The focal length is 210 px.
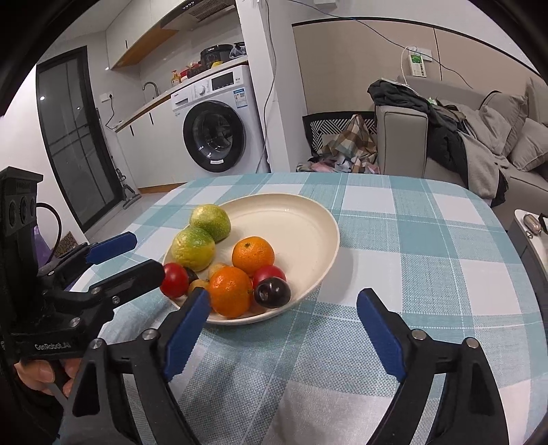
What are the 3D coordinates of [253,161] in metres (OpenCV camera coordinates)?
(-0.180, -0.443, 1.165)

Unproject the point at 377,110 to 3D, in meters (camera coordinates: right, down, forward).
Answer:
(0.439, -0.596, 0.791)

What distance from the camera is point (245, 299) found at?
0.149 metres

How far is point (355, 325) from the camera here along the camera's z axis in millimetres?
150

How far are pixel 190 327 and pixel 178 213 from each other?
1.097 ft

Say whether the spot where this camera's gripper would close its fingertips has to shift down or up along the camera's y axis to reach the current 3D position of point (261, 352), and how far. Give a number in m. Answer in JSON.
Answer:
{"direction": "down", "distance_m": 0.053}

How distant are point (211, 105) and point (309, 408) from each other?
4.206 feet

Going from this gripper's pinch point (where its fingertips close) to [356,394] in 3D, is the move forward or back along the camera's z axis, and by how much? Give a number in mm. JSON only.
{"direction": "back", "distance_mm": 24}

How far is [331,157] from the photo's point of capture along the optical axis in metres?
1.412

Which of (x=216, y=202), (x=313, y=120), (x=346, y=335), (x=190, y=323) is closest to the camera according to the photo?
(x=190, y=323)

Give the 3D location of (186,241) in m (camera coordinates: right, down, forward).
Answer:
(-0.098, 0.004, 0.195)

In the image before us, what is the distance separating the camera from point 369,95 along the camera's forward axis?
1.109 meters

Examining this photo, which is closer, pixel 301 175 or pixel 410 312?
pixel 410 312

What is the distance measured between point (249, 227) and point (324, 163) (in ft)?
4.184

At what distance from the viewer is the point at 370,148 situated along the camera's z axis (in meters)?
1.260

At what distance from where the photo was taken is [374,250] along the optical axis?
209mm

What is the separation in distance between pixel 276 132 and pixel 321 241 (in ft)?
3.328

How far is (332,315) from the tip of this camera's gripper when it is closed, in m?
0.057

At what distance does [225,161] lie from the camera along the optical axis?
1161 mm

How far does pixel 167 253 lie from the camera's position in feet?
0.723

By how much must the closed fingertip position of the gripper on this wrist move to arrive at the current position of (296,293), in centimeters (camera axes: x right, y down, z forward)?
(0.9, 1.3, 5.0)

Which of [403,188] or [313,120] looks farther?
[313,120]

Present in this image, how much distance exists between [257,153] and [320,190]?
922 millimetres

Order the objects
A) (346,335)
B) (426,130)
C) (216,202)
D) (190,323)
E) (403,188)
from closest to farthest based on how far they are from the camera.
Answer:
(190,323) → (346,335) → (403,188) → (216,202) → (426,130)

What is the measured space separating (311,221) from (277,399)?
19.0cm

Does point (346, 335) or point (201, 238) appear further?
point (201, 238)

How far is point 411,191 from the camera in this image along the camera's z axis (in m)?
0.287
